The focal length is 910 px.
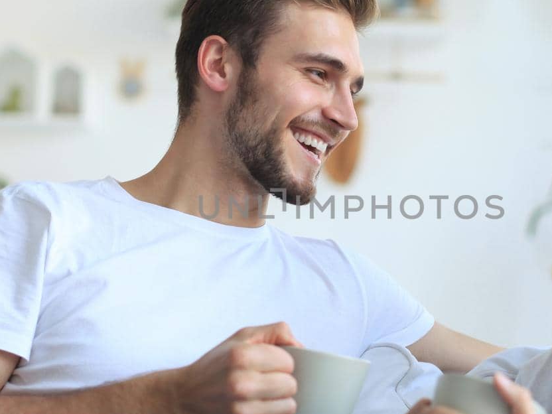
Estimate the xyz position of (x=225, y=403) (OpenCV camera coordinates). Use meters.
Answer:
(-0.06, 0.22, 1.02)

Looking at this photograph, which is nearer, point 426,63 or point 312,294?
point 312,294

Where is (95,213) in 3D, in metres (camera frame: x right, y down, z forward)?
(-0.28, 0.01, 1.46)

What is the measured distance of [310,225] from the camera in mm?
3501

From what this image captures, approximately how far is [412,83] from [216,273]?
2.26 meters

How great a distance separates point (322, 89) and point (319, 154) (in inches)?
4.8

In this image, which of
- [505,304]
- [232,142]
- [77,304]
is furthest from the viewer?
[505,304]

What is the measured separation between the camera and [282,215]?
137 inches

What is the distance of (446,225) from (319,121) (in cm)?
188

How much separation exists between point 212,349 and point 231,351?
6 cm

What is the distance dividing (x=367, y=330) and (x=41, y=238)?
0.54m

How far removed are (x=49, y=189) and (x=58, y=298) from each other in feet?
0.64

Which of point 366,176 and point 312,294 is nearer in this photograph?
point 312,294

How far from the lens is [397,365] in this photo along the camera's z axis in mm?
1383

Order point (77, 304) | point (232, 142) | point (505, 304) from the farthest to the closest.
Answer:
1. point (505, 304)
2. point (232, 142)
3. point (77, 304)

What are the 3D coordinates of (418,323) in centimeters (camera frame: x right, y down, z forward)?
(25, 20, 157)

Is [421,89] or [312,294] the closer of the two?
[312,294]

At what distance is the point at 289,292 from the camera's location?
1439 mm

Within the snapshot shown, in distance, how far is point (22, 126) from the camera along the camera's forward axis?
12.0ft

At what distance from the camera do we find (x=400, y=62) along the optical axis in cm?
353

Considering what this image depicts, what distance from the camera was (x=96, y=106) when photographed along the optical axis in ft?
12.0

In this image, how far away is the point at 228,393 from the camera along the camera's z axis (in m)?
1.01

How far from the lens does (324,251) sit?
5.14ft
